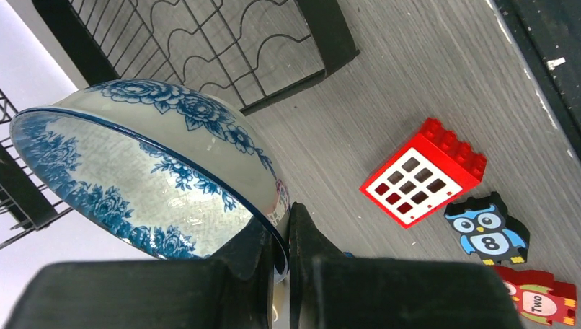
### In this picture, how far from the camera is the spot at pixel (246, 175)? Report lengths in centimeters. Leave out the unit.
10.2

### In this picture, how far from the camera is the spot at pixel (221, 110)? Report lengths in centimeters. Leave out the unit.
11.3

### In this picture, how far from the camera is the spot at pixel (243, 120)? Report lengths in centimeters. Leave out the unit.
11.9

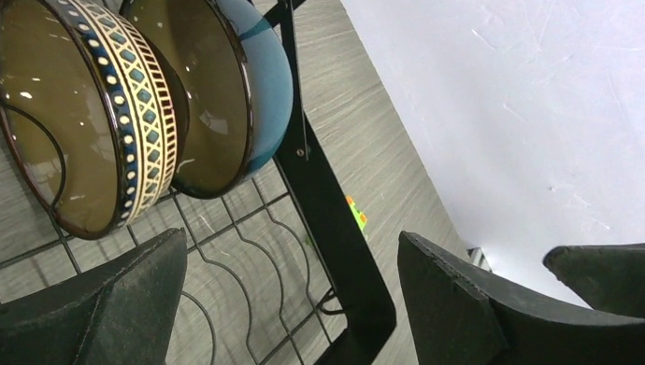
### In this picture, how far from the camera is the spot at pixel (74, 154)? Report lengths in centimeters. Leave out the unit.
20.5

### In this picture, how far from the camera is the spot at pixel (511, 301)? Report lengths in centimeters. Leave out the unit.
8.1

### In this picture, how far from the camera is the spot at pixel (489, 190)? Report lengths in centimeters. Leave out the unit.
60.6

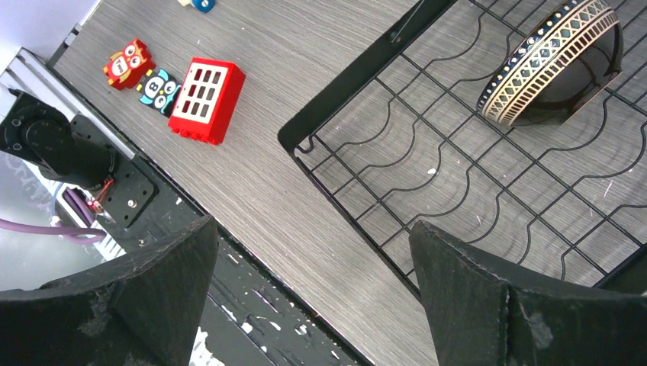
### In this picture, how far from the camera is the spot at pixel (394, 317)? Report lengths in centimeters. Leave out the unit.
32.6

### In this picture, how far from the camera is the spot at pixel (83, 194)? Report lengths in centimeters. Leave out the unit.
47.3

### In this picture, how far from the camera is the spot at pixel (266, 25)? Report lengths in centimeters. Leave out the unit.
43.7

